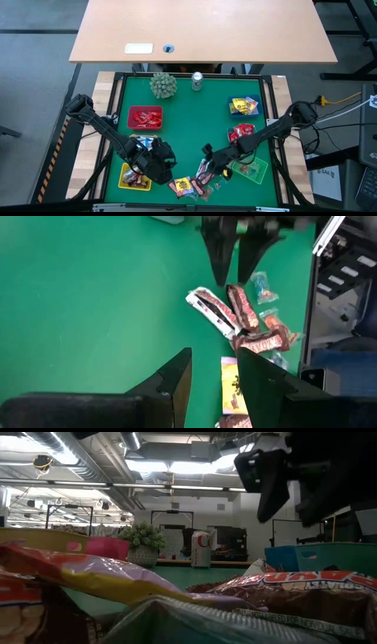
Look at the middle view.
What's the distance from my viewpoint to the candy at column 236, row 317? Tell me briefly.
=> In camera coordinates, the candy at column 236, row 317 has a depth of 309 millimetres.
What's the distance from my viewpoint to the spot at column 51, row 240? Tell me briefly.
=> In camera coordinates, the spot at column 51, row 240 has a depth of 309 millimetres.
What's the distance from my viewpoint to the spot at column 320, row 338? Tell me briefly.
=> In camera coordinates, the spot at column 320, row 338 has a depth of 1287 millimetres.
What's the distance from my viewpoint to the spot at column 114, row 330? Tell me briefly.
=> In camera coordinates, the spot at column 114, row 330 has a depth of 276 millimetres.
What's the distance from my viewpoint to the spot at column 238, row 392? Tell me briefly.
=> In camera coordinates, the spot at column 238, row 392 has a depth of 260 millimetres.
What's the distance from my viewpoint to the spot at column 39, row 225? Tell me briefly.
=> In camera coordinates, the spot at column 39, row 225 has a depth of 315 millimetres.
